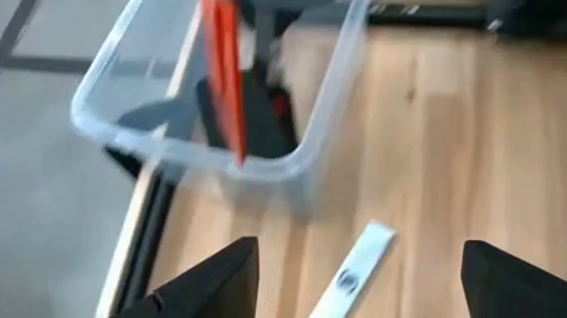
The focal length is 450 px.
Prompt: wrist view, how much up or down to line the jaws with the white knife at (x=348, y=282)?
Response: 15.4 cm down

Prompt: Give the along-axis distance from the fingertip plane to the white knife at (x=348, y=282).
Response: 24.6 cm

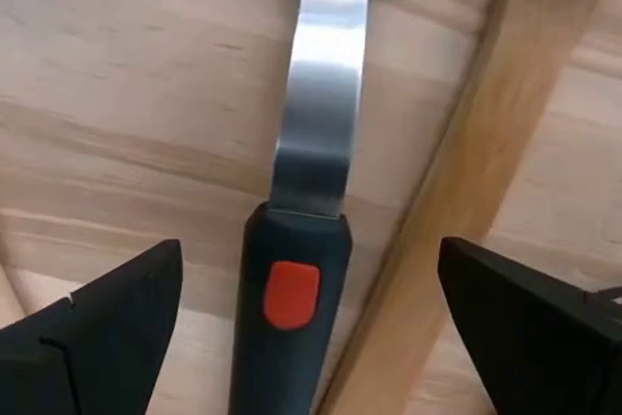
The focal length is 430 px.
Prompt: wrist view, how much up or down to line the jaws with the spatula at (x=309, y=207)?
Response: 1.1 cm up

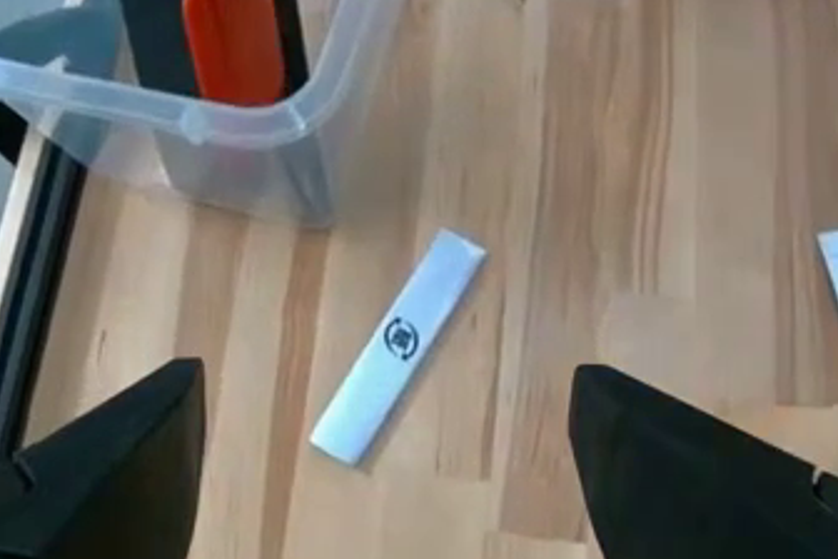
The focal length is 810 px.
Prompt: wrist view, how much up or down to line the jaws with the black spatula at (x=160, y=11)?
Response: 4.3 cm up

